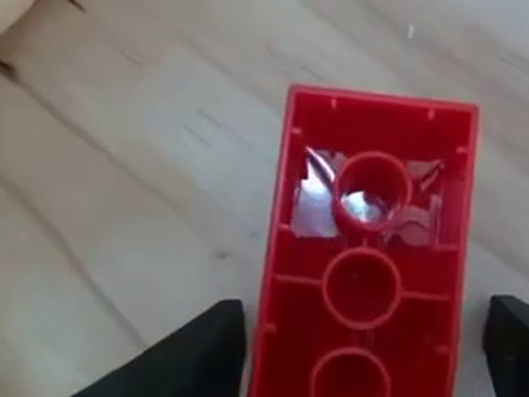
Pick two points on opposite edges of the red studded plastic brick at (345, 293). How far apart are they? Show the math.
True size ~ 3.2 cm
Opposite edges: (263, 285), (458, 306)
Size in pixels = sqrt((458 - 263)**2 + (306 - 285)**2) = 196 px
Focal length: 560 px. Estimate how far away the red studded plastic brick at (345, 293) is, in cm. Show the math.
Depth = focal length * true size / size in pixels = 560 * 3.2 / 196 = 9.1 cm
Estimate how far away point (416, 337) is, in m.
0.09
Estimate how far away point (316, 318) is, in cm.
9.5
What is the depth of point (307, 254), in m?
0.10
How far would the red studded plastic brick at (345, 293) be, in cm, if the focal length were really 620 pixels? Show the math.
Depth = focal length * true size / size in pixels = 620 * 3.2 / 196 = 10.1 cm
